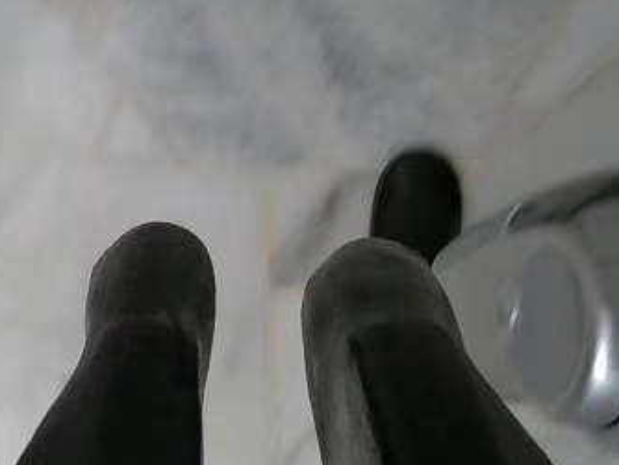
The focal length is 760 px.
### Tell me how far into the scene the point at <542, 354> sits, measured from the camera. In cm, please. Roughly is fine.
29 centimeters

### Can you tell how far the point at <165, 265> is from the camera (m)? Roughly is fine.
0.09 meters

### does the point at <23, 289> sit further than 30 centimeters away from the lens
yes

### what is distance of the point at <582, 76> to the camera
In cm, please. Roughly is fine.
62 centimeters

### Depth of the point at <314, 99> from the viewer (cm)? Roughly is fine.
62 centimeters

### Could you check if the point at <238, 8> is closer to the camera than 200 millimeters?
no

